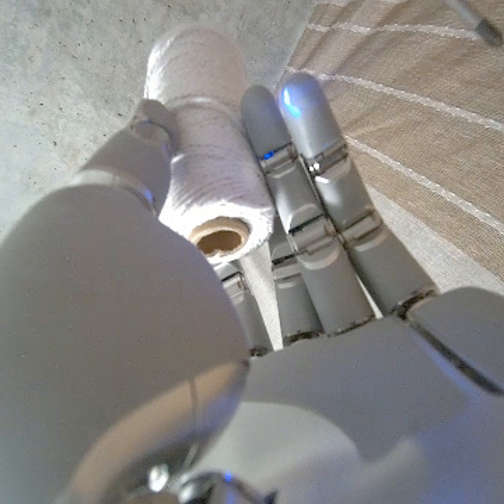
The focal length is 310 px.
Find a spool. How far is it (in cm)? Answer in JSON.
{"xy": [209, 154], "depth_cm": 11.5}
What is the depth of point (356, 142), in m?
0.67
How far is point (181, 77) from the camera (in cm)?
13.7
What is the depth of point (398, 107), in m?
0.61
